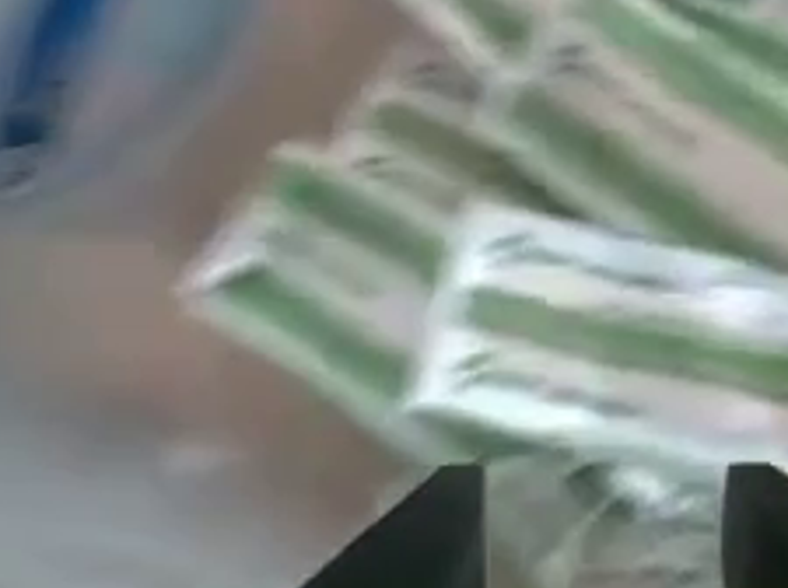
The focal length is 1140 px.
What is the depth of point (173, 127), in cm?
19.8
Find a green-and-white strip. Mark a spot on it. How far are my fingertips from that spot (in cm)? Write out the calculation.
Where the fingertips would meet: pixel (622, 504), depth ≈ 10.9 cm
Green-and-white strip: pixel (695, 376), depth ≈ 16.4 cm
Ahead = object depth − fingertip depth = 16.4 − 10.9 = 5.5 cm
Right of the fingertips ≈ 1.6 cm
Down from the fingertips ≈ -0.9 cm
Straight-line distance = √(ahead² + right² + down²) = √(5.5² + 1.6² + (-0.9)²) = 5.8 cm
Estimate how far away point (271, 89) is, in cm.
20.4
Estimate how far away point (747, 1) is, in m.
0.185
